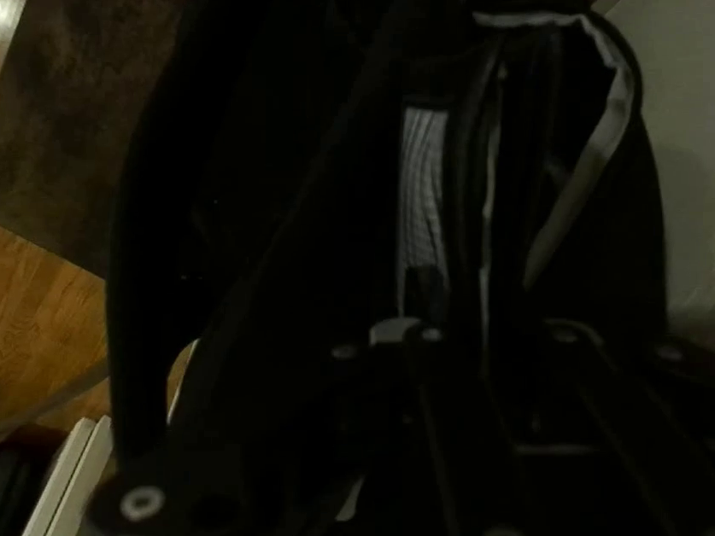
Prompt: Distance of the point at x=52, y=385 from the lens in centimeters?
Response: The range from the camera to the point at x=52, y=385 is 220.1 cm.

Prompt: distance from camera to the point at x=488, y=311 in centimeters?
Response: The point at x=488, y=311 sits 13.2 cm from the camera.

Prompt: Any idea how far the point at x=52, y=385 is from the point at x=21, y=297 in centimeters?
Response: Measured point to point, the point at x=52, y=385 and the point at x=21, y=297 are 43.6 cm apart.

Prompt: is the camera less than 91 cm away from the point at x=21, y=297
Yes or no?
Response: no

